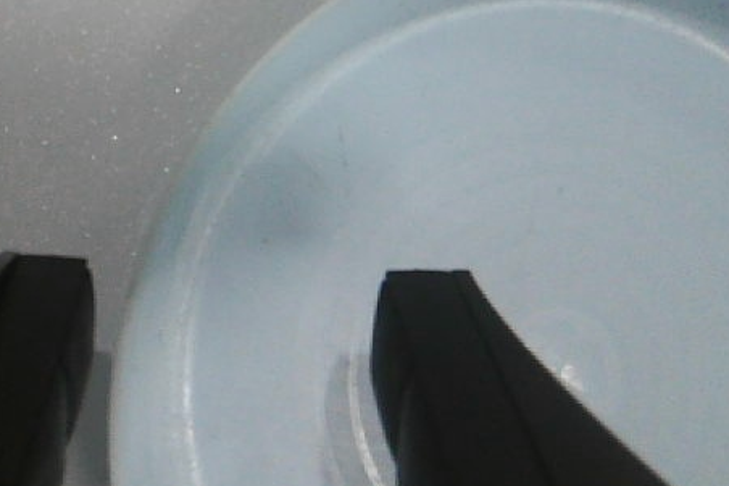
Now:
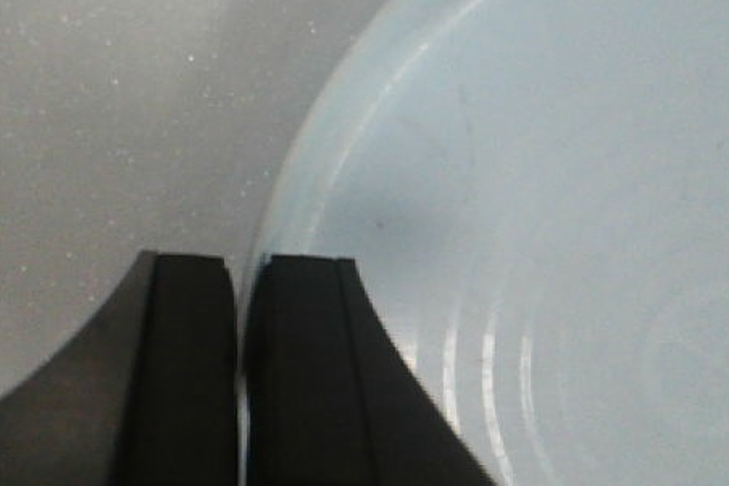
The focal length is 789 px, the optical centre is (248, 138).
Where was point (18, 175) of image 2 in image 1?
[31, 189]
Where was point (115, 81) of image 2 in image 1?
[112, 111]
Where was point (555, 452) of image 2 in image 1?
hidden
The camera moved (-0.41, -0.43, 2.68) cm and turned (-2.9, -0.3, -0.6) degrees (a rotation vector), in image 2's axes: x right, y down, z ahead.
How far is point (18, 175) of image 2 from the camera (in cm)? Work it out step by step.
Same point in image 1: (31, 189)
Lens distortion: small
Without the rotation = (31, 189) rotated by (2.9, 0.3, 0.6) degrees = (36, 147)
Disparity in y = 147 − 175 = -28 px
Pixels from centre = 147 − 138 = 9 px
Depth = (focal length × move down − pixels from centre × move ahead) ÷ disparity = (789 × (-0.43) − 9 × 2.68) ÷ (-28) = (-339.27 − 24.12) ÷ (-28) = -363.39 ÷ (-28) = 13.0 cm
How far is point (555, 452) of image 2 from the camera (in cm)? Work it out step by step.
Same point in image 1: hidden, so can't triangulate
Estimated depth ≈ 13.9 cm
